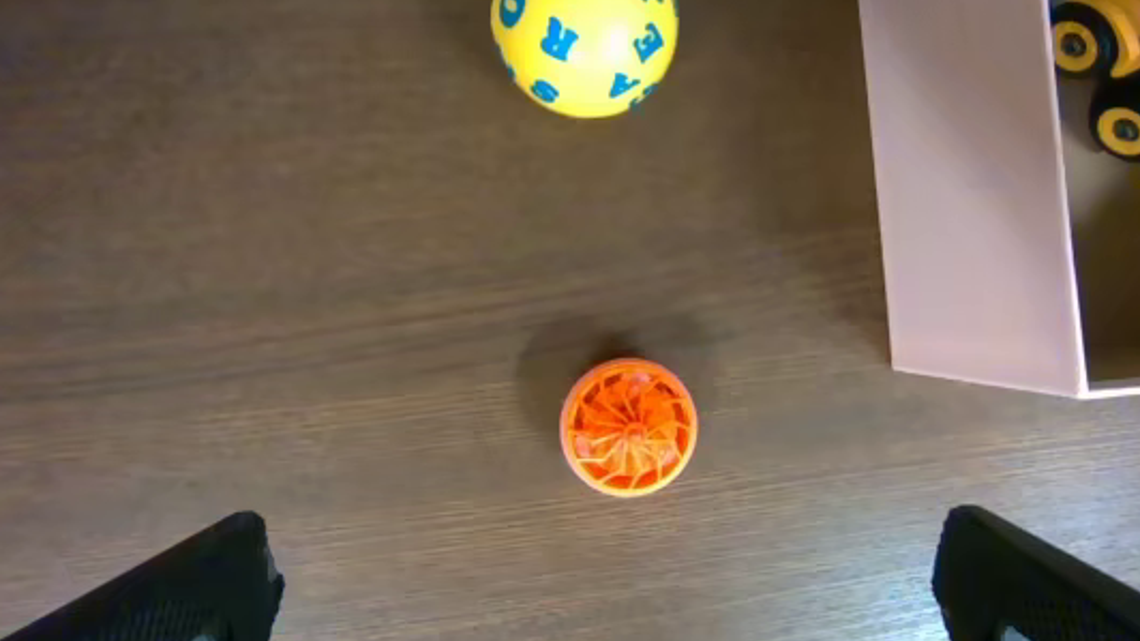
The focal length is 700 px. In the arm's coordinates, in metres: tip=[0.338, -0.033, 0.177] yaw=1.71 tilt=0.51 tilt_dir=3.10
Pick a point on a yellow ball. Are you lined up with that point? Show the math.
Yellow ball: at (583, 3)
Spot straight below the gripper: (564, 412)
Error right in the image: about 0.003 m
Error up in the image: about 0.135 m
Image right, in the arm's axes = (cos(yaw), sin(yaw)) = (cos(1.71), sin(1.71)) = (-0.139, 0.990)
Image up, in the arm's axes = (-sin(yaw), cos(yaw)) = (-0.990, -0.139)
Move = error right * image right + error up * image up = 0.003 * (-0.139, 0.990) + 0.135 * (-0.990, -0.139) = (-0.134, -0.016) m
New position = tip + move = (0.338, -0.033) + (-0.134, -0.016) = (0.204, -0.049) m
Length of the move = sqrt((-0.134)^2 + (-0.016)^2) = 0.135 m
Lined up (within 0.02 m)? 0.135 >= 0.02, so no
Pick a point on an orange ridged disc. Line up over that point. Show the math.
Orange ridged disc: at (626, 429)
Spot straight below the gripper: (564, 412)
Error right in the image: about 0.023 m
Error up in the image: about -0.006 m
Image right, in the arm's axes = (cos(yaw), sin(yaw)) = (cos(1.71), sin(1.71)) = (-0.139, 0.990)
Image up, in the arm's axes = (-sin(yaw), cos(yaw)) = (-0.990, -0.139)
Move = error right * image right + error up * image up = 0.023 * (-0.139, 0.990) + (-0.006) * (-0.990, -0.139) = (0.003, 0.024) m
New position = tip + move = (0.338, -0.033) + (0.003, 0.024) = (0.341, -0.009) m
Length of the move = sqrt(0.003^2 + 0.024^2) = 0.024 m
Lined up before the move (within 0.02 m)? 0.024 >= 0.02, so no
